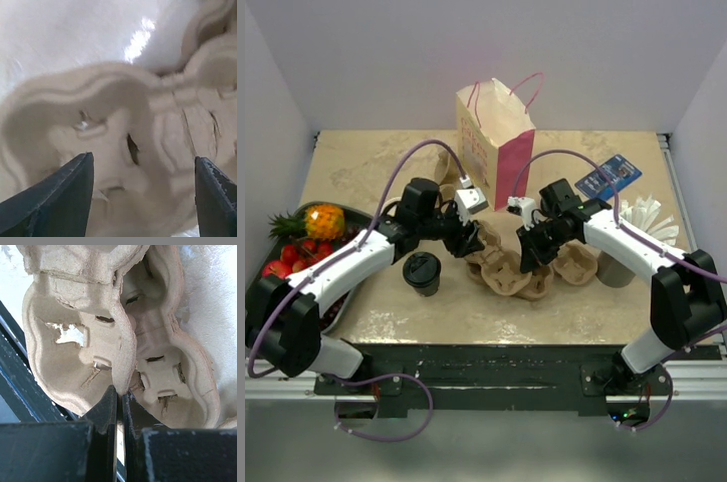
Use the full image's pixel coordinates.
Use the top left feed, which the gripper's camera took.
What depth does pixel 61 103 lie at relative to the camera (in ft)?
0.61

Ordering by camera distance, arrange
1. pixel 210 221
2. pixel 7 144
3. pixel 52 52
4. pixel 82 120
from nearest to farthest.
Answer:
1. pixel 210 221
2. pixel 7 144
3. pixel 82 120
4. pixel 52 52

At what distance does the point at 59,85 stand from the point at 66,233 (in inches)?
3.70

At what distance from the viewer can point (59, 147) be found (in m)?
0.21

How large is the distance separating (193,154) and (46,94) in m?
0.09

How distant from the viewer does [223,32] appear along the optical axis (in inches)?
10.66

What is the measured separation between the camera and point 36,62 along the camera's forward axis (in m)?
0.30

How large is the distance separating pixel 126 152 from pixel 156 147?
3.0cm

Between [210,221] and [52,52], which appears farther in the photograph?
[52,52]

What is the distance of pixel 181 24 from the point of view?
311 millimetres

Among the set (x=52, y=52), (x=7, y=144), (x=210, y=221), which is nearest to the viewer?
(x=210, y=221)

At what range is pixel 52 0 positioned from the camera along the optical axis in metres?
0.31

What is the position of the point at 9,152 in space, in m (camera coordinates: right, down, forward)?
(-0.054, 0.017, 0.177)

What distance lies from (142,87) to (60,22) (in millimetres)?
153

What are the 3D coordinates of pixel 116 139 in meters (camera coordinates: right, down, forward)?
(-0.001, 0.013, 0.213)

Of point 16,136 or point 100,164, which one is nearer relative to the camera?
point 16,136

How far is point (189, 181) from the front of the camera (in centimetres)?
18.6

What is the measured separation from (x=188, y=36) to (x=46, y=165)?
0.459ft

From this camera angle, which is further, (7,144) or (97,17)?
(97,17)

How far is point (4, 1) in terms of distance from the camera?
31.3 cm

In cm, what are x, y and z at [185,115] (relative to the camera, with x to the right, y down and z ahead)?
(3.9, -0.2, 19.2)

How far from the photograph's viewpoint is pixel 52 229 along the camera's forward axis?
0.09 metres

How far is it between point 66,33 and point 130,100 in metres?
0.14
